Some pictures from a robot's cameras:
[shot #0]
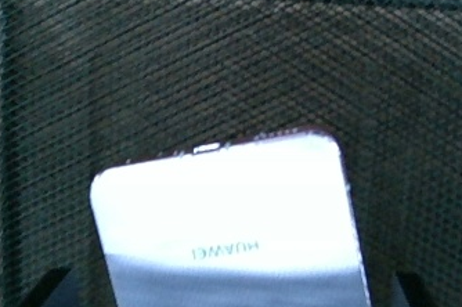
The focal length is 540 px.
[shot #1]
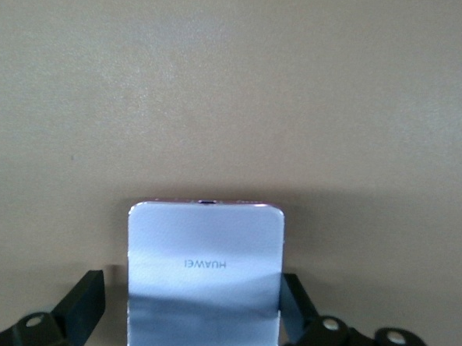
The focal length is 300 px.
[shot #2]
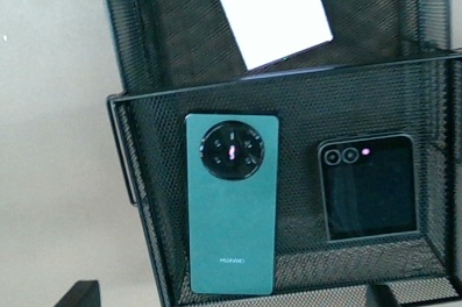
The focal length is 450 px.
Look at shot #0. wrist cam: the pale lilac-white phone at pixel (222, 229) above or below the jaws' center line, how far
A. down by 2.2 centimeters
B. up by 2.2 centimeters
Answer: B
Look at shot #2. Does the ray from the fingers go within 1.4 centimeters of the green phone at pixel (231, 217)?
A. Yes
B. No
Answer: B
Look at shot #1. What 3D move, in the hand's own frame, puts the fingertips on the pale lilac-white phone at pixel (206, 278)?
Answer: Right by 0.7 centimeters; up by 1.3 centimeters; back by 2.5 centimeters.
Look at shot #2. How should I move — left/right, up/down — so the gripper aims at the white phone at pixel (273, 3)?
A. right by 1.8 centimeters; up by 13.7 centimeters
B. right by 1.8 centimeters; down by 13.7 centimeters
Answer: A
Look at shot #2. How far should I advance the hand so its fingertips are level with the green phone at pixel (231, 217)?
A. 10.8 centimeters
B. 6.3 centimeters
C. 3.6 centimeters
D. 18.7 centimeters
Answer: D
